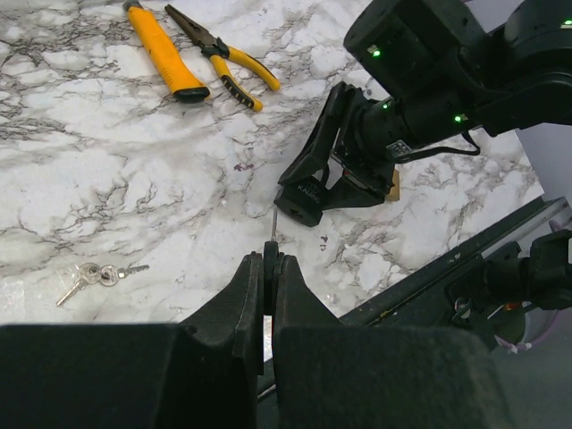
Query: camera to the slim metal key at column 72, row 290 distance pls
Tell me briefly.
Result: Estimated at 30.8 centimetres.
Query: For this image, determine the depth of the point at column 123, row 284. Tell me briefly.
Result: Its depth is about 32.7 centimetres.
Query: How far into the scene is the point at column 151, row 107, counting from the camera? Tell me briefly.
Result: Approximately 38.0 centimetres.
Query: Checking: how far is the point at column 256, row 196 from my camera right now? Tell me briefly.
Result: I'd say 40.9 centimetres.
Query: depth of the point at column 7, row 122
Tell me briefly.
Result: Somewhere near 31.8 centimetres.
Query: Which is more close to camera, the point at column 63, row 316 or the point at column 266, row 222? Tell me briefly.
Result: The point at column 63, row 316 is closer to the camera.
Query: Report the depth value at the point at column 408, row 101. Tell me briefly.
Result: 28.7 centimetres.
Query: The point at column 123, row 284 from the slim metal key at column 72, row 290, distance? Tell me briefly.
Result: 4.2 centimetres or so.
